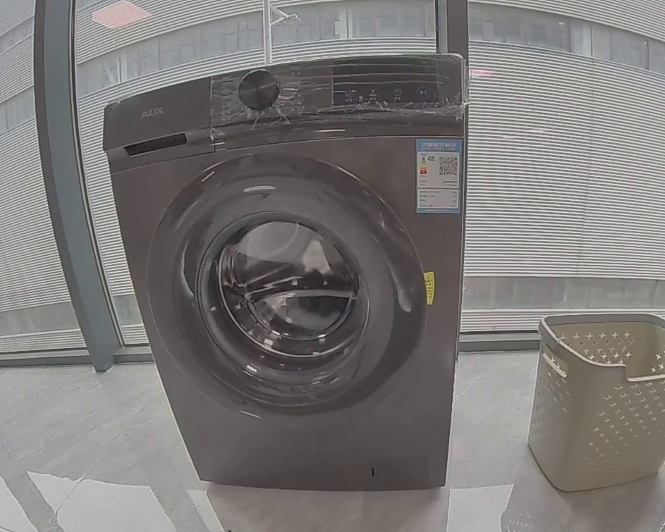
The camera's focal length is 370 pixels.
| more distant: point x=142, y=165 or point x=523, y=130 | Point x=523, y=130 |
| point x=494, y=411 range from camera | 94.7 centimeters |
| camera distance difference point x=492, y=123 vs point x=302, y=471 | 44.3 centimeters |
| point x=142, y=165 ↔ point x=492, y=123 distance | 105.2 centimeters |
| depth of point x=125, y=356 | 153.2 centimeters |
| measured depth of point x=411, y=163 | 53.9 centimeters |
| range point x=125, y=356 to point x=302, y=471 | 119.5 centimeters |
